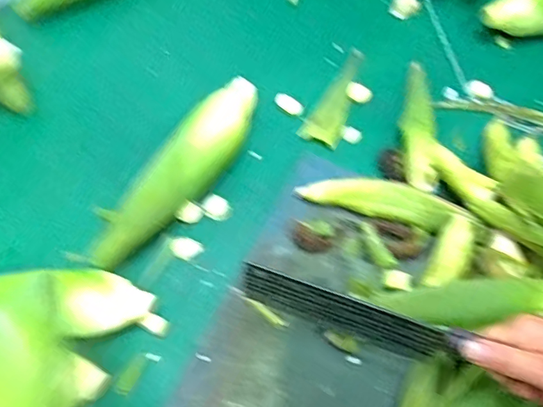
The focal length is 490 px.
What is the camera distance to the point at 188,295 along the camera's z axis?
1.831 ft

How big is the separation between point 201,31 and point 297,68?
0.175 metres

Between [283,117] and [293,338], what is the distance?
0.295 m

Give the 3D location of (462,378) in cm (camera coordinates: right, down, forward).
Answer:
(18.2, 16.7, 46.5)

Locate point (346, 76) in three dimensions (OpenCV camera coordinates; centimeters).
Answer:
(10.6, -18.0, 69.1)

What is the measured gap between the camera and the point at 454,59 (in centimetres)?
70.1

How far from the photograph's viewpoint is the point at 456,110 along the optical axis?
26.52 inches

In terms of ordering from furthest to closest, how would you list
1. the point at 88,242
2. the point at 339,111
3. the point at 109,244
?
the point at 339,111 → the point at 88,242 → the point at 109,244

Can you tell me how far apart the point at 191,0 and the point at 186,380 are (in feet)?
1.895

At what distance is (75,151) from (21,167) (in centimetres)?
7.1

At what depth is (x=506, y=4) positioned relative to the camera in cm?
68.5

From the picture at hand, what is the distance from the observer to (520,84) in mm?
684

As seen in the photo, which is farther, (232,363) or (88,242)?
(88,242)

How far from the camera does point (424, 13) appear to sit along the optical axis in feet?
2.406

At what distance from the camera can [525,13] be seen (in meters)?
0.688

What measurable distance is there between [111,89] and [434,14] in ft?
1.613

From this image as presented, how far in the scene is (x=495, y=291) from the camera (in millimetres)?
475

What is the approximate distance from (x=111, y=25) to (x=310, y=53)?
317 mm

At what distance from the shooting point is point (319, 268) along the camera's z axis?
556 millimetres

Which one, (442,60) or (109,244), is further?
(442,60)

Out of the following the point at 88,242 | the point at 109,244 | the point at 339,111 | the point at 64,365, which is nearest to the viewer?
the point at 64,365

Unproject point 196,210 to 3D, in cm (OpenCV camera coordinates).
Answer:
(-9.1, 0.8, 59.7)

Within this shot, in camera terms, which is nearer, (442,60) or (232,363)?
(232,363)
